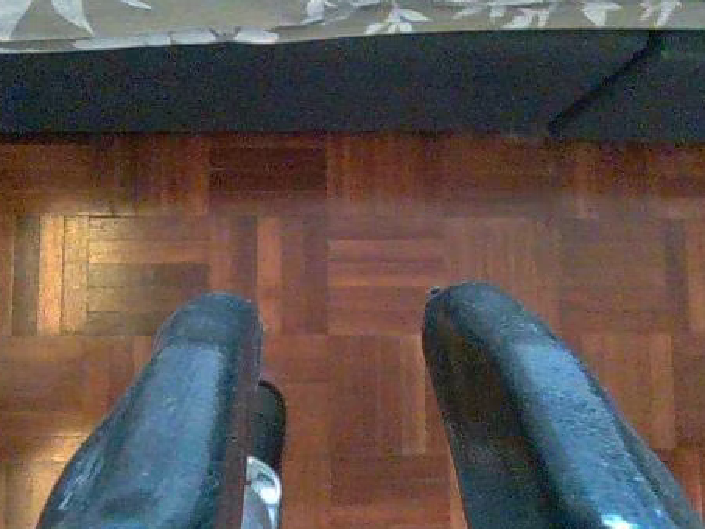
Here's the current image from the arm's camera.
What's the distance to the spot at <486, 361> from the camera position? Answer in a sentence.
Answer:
The range from the camera to the spot at <486, 361> is 7.7 cm.
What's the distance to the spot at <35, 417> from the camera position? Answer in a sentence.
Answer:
The range from the camera to the spot at <35, 417> is 64.5 cm.
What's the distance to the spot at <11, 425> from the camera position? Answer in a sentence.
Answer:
The range from the camera to the spot at <11, 425> is 64.1 cm.
